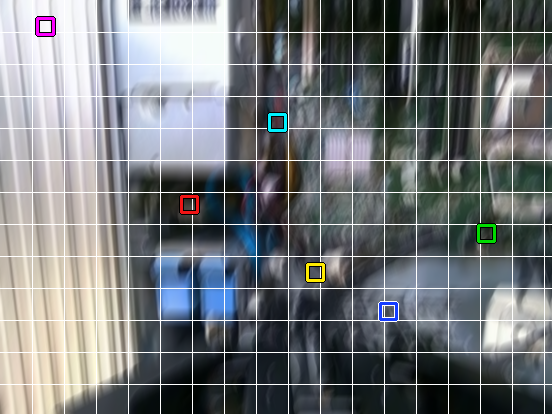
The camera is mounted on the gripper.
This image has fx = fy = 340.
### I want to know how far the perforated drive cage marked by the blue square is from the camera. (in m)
About 0.340 m from the camera.

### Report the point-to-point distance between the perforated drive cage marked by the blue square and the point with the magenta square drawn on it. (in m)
0.465 m

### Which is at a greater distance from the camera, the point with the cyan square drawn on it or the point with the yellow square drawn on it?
That would be the point with the yellow square drawn on it.

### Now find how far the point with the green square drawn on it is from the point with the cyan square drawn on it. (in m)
That's roughly 0.236 m.

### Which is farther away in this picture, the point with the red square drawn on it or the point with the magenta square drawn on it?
The point with the magenta square drawn on it is the farther one.

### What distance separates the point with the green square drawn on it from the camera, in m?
Around 0.333 m.

